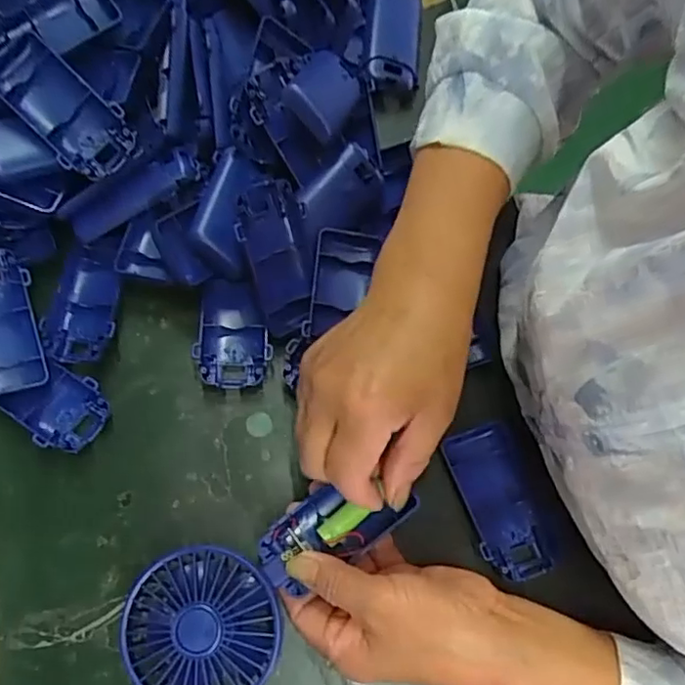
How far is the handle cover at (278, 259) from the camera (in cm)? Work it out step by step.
Edges: (257, 184), (297, 334)
Real size ≈ 9.9 cm
Size in the image = √((297 - 257)² + (334 - 184)²) = 155 px
Focal length ≈ 610 px
Distance = focal length × real size / size in the image = 610 × 9.9 / 155 = 39.0 cm
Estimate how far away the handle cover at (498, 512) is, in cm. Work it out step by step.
Edges: (471, 429), (529, 579)
Real size ≈ 10.2 cm
Size in the image = √((529 - 471)² + (579 - 429)²) = 161 px
Distance = focal length × real size / size in the image = 610 × 10.2 / 161 = 38.6 cm
